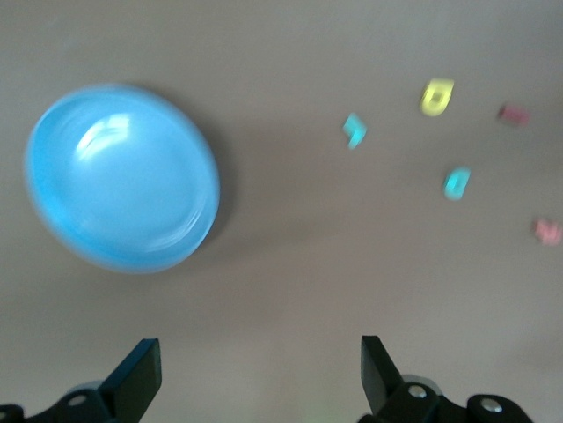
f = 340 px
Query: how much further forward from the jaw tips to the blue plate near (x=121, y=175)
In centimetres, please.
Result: 21.9 centimetres.
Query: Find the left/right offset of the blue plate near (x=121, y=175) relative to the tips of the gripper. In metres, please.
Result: Around 0.169 metres left.
